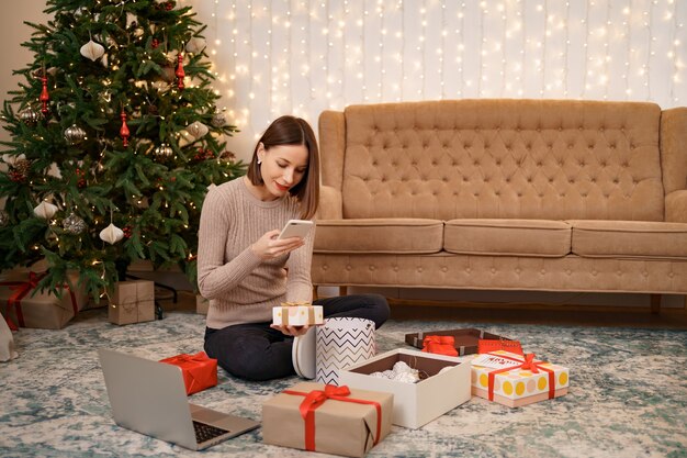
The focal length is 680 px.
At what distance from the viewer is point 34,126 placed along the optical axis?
317cm

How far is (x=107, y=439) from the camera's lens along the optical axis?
1.67m

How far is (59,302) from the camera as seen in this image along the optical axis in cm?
304

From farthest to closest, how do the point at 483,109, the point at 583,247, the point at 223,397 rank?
the point at 483,109 → the point at 583,247 → the point at 223,397

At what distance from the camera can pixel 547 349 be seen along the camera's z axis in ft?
8.70

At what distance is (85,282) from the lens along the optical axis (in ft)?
10.1

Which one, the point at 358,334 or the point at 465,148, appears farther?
the point at 465,148

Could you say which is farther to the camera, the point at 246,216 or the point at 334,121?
the point at 334,121

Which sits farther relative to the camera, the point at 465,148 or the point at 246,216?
the point at 465,148

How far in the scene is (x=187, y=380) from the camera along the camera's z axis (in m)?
2.00

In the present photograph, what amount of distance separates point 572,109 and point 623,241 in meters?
0.99

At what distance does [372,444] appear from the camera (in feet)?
5.18

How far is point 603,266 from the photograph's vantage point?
301cm

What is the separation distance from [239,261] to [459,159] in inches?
76.4

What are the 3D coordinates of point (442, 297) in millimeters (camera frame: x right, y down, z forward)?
(566, 388, 3881)

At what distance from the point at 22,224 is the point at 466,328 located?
6.48 ft

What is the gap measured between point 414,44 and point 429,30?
0.39 ft

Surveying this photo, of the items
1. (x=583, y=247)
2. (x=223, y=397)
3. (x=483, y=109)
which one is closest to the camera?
(x=223, y=397)

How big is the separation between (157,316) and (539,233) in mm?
1848

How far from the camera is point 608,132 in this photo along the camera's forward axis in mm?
3633

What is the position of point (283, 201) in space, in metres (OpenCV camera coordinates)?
(-0.20, -0.09, 2.30)

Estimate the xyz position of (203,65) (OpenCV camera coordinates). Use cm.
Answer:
(-75, -88, 365)

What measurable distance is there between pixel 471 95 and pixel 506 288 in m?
1.36
